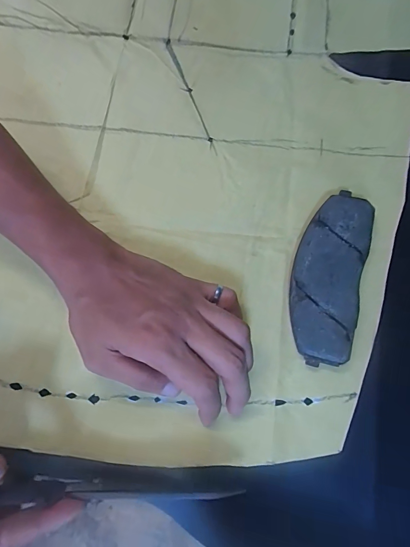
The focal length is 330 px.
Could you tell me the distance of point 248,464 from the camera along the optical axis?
0.244m

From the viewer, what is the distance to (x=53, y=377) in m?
0.266

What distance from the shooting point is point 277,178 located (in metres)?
0.296

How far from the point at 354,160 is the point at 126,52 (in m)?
0.250

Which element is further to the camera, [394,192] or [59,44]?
[59,44]

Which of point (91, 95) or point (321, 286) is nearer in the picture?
point (321, 286)

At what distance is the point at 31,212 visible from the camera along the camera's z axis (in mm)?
232

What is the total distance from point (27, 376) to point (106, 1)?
456mm

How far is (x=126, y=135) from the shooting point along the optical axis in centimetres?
31.5

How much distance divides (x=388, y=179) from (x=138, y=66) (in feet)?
0.866

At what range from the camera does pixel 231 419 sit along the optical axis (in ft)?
0.835

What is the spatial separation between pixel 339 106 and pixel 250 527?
359mm

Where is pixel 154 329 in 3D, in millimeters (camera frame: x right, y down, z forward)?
(-32, 35, 210)

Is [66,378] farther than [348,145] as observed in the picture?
No

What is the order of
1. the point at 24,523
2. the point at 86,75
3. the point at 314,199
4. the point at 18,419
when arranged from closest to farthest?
1. the point at 24,523
2. the point at 18,419
3. the point at 314,199
4. the point at 86,75

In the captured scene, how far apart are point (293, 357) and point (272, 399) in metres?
0.037

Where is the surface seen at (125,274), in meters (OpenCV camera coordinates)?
(-0.056, 0.001, 0.236)

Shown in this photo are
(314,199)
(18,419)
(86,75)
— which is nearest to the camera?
(18,419)

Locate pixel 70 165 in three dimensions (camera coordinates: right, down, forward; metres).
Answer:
(-0.124, -0.100, 0.310)

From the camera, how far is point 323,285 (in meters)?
0.263

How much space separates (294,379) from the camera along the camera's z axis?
0.262 meters

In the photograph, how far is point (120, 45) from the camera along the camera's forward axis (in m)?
0.341

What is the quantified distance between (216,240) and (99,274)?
0.338ft
